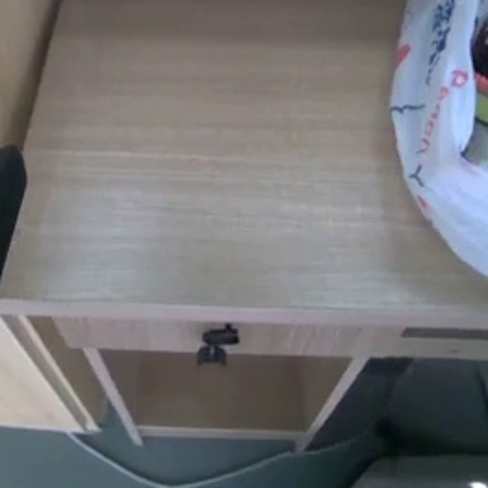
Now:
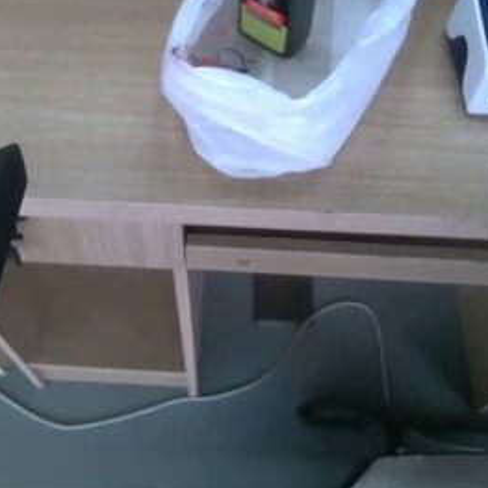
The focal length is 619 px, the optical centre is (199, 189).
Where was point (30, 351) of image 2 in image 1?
[140, 413]
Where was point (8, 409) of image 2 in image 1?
[108, 470]
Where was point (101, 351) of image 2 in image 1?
[212, 410]
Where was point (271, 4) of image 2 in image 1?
out of view
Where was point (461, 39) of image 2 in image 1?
out of view
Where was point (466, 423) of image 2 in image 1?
out of view
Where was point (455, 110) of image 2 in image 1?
out of view
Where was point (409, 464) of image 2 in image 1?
out of view
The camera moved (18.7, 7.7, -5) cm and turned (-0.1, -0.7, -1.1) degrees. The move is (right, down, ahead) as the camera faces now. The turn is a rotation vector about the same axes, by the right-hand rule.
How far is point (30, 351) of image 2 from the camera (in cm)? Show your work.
In image 1: (140, 413)
Lens distortion: small
Without the rotation = (140, 413) rotated by (0.1, 0.7, 1.1) degrees = (143, 410)
Disparity in x = 143 - 30 = 113 px
Pixels from centre = 143 - 199 = -56 px
Depth = (focal length · move right - pixels from centre · move ahead) / disparity = (619 · 18.7 - (-56) · (-5)) / 113 = (11575.3 - 280) / 113 = 11295.3 / 113 = 100.0 cm
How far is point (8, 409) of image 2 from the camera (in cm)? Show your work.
In image 1: (108, 470)
Lens distortion: small
Without the rotation = (108, 470) rotated by (0.1, 0.7, 1.1) degrees = (110, 466)
Disparity in x = 110 - 8 = 102 px
Pixels from centre = 110 - 199 = -89 px
Depth = (focal length · move right - pixels from centre · move ahead) / disparity = (619 · 18.7 - (-89) · (-5)) / 102 = (11575.3 - 445) / 102 = 11130.3 / 102 = 109.1 cm
